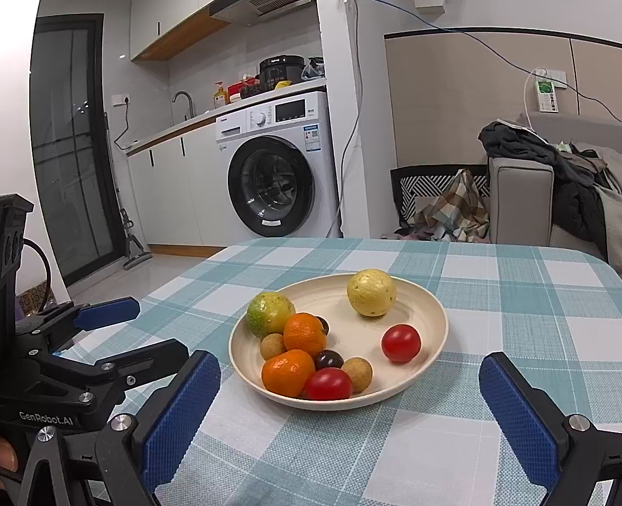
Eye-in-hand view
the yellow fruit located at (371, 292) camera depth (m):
0.3
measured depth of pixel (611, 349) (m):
0.2
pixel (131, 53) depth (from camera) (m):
1.9
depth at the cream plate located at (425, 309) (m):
0.3
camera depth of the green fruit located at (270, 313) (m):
0.3
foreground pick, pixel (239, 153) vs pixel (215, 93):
pixel (239, 153)
